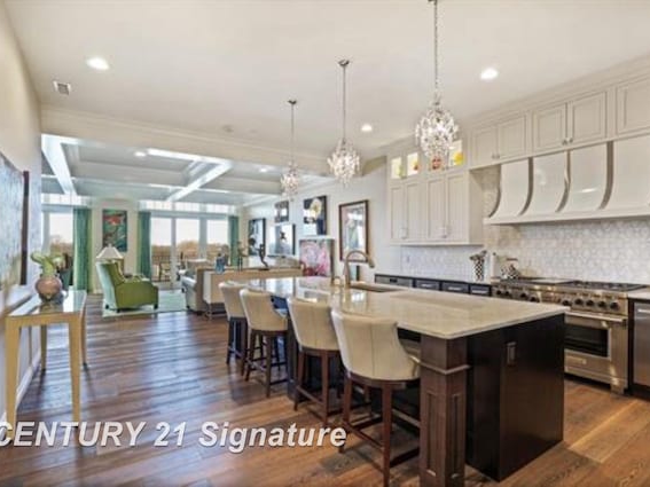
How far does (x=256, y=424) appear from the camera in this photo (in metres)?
2.81

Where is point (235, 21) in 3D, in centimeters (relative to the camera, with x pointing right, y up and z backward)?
(-67, 166, -277)

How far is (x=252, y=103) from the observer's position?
438 cm

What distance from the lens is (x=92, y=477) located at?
217cm

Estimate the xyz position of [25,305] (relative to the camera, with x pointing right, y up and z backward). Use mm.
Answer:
(-2560, -530, -3137)

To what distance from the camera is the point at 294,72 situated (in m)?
3.61

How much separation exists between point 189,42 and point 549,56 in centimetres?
311

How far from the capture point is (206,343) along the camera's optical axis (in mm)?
5138

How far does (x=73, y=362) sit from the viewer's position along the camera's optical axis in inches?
109

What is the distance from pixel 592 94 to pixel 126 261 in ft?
39.5

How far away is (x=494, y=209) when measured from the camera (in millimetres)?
4735

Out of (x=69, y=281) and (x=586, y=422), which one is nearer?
(x=586, y=422)

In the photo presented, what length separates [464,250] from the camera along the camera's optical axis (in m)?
5.37

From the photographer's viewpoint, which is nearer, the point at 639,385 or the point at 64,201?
the point at 639,385

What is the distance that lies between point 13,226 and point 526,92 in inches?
200

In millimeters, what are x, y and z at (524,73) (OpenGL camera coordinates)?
(1931, 1645, -3672)

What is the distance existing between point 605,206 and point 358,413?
121 inches

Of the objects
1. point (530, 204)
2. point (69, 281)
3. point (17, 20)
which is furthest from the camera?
point (69, 281)

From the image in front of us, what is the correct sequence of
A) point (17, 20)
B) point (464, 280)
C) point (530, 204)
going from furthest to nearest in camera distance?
point (464, 280), point (530, 204), point (17, 20)

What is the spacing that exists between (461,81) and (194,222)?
11.0m

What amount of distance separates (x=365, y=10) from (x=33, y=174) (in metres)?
3.90

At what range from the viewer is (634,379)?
3338 mm

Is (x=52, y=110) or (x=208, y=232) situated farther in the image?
(x=208, y=232)
